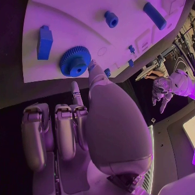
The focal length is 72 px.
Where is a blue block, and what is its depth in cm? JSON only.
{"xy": [44, 41], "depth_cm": 4.9}
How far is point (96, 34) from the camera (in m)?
0.099
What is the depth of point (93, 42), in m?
0.112
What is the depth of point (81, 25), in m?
0.074
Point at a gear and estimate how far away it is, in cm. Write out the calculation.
Location: (76, 61)
Endpoints: (62, 74), (87, 49)
Size in pixels = sqrt((87 - 62)**2 + (74 - 49)**2) = 35 px
Physical size ~ 5.4 cm
Depth = focal length * physical size / size in pixels = 72 * 5.4 / 35 = 11.1 cm
